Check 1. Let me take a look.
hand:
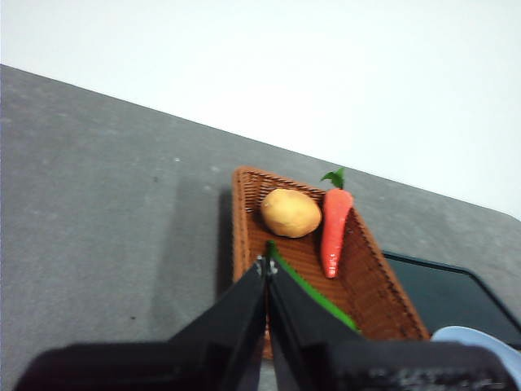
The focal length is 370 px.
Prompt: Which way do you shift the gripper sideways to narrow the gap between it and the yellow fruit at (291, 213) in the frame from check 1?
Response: right

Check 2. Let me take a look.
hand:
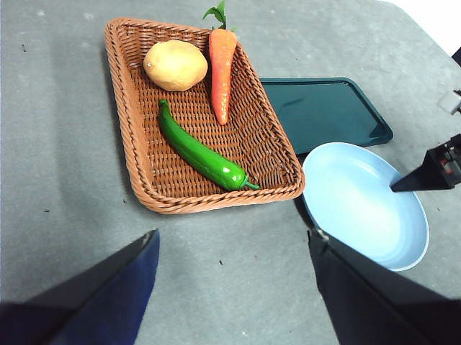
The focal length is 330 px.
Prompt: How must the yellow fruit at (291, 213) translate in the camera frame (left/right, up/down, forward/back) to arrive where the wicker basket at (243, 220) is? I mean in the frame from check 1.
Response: left 5.7 cm / down 0.5 cm / back 4.5 cm

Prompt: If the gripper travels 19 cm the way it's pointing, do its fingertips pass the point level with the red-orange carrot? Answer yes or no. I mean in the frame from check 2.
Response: no

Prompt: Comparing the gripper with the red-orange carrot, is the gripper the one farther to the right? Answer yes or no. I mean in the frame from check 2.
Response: yes

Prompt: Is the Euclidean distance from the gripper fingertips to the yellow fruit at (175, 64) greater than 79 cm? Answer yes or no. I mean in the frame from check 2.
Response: no

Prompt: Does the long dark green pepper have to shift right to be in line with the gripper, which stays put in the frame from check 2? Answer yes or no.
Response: yes

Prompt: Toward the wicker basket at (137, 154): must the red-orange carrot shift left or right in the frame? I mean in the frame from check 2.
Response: left

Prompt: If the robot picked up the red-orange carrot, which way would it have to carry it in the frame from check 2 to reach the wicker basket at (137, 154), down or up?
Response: down

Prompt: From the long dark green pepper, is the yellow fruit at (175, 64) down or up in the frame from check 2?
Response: up

